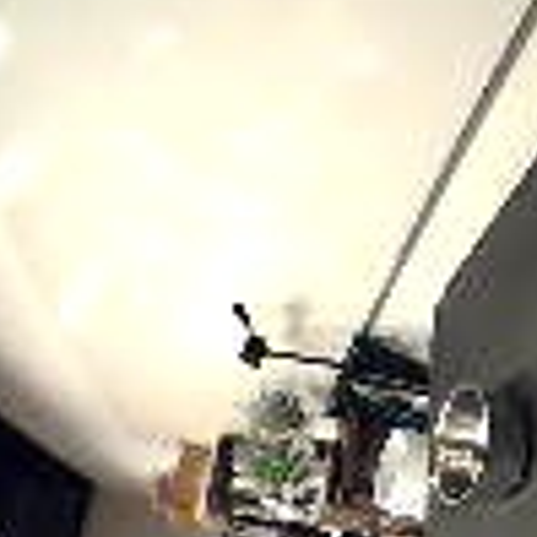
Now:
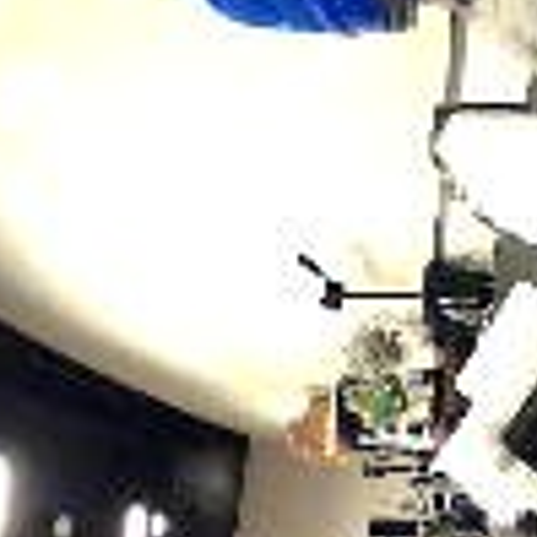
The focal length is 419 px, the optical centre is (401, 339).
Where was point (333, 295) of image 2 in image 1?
[254, 350]
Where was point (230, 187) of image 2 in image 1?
[185, 214]
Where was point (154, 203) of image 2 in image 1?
[95, 207]
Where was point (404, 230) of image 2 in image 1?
[345, 299]
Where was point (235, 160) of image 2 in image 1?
[204, 188]
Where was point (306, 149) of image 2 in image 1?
[281, 199]
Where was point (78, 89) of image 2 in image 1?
[73, 59]
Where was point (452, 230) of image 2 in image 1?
[389, 310]
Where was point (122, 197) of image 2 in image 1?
[62, 191]
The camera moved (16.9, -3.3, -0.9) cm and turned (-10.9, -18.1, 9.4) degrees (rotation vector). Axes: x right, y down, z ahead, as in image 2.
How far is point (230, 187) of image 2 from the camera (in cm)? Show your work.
In image 1: (185, 214)
Lens distortion: too large to triangulate
Depth by eye: about 105.1 cm
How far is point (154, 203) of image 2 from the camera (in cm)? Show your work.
In image 1: (95, 207)
Lens distortion: too large to triangulate
Depth by eye: about 111.3 cm
